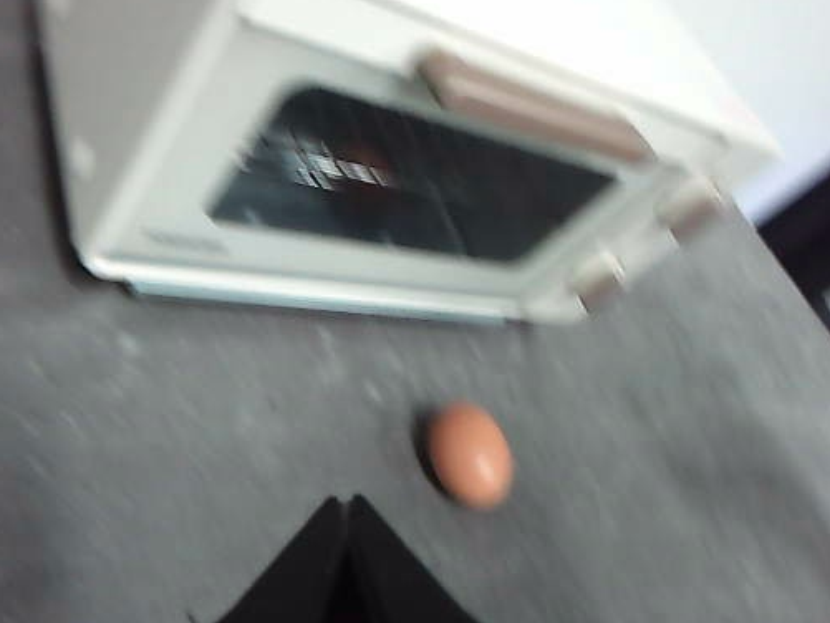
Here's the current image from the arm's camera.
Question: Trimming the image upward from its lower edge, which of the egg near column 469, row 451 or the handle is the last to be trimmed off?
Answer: The handle.

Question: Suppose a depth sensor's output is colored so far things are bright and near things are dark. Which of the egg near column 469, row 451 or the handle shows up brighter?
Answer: The egg.

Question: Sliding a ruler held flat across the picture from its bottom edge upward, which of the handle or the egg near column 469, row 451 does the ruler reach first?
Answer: The egg.

